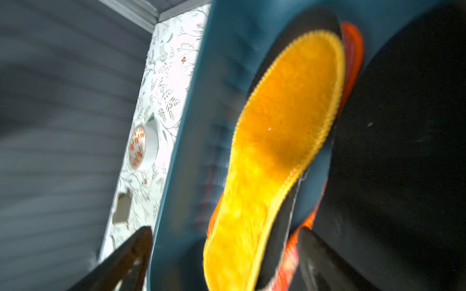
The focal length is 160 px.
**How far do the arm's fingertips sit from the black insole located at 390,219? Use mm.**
About 91mm.

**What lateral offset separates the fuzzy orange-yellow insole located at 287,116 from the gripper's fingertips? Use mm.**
47mm to the right.

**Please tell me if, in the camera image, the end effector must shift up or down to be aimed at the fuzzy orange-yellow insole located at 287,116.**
Up.

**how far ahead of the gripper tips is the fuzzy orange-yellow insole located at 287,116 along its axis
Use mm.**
About 60mm.

